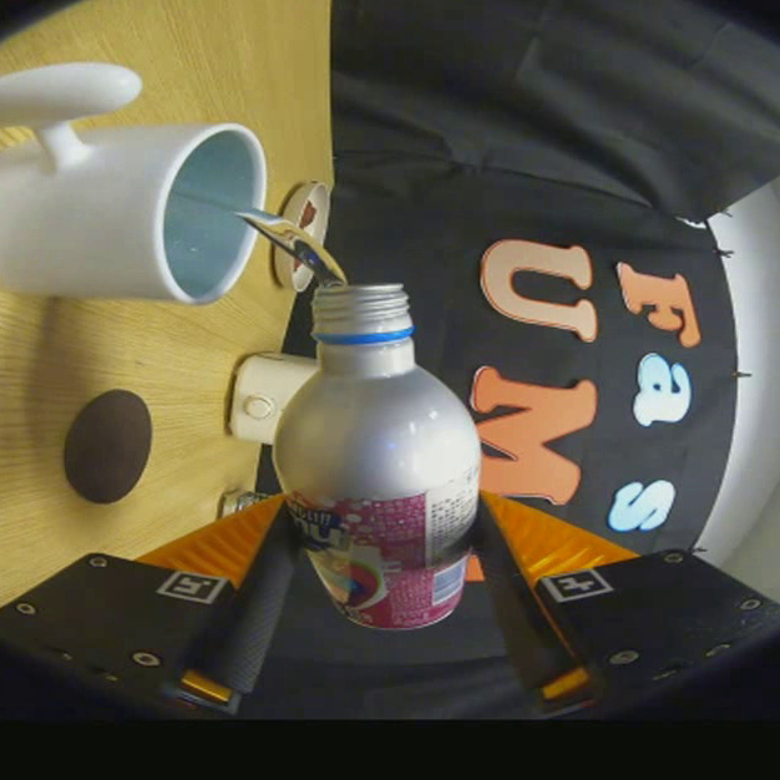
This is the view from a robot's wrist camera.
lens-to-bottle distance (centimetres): 10.1
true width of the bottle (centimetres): 6.0
